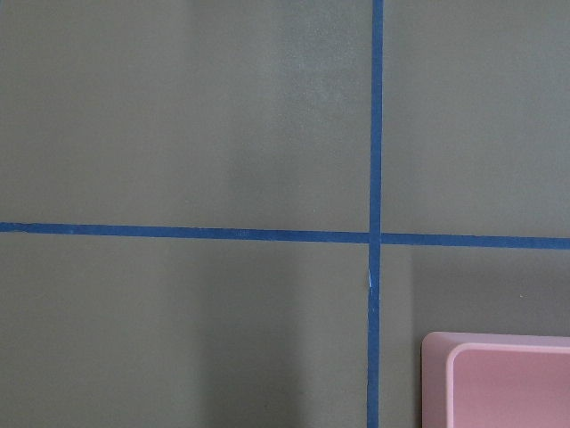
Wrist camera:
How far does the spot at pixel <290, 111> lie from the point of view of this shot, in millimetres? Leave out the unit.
399

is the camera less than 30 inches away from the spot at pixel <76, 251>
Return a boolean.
True

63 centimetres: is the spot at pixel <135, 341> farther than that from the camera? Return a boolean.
False

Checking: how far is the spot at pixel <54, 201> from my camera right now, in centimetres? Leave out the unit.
40.5

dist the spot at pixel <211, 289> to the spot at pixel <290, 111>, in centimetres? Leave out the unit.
18.5

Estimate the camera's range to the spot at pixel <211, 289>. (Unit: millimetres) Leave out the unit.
384

